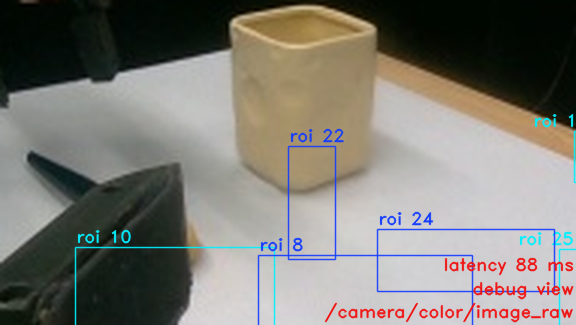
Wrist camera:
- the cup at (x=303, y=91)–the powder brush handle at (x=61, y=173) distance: 0.175m.
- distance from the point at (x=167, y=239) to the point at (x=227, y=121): 0.485m.
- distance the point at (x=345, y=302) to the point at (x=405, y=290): 0.036m.
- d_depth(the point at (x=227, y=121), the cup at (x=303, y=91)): 0.152m.
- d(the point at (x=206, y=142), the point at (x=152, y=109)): 0.084m.
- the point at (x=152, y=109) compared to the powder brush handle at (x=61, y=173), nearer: The powder brush handle at (x=61, y=173).
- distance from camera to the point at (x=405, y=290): 0.365m.
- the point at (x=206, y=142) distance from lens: 0.538m.
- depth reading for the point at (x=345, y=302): 0.357m.
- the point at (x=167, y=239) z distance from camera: 0.091m.
